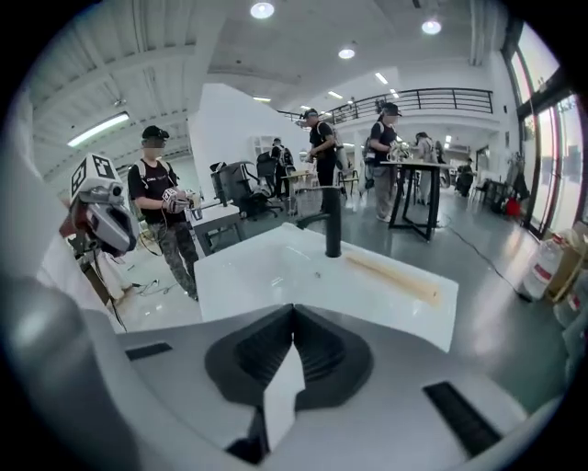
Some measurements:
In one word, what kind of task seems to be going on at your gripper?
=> Manipulation
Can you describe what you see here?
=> Your black gripper jaws point toward a white table with an upright black object and a light wooden strip on it, while several people in caps stand working in a large bright room behind.
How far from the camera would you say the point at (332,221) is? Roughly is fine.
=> 0.3 m
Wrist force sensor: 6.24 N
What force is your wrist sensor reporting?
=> 6.24 N
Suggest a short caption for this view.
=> Gripper at a white workshop table
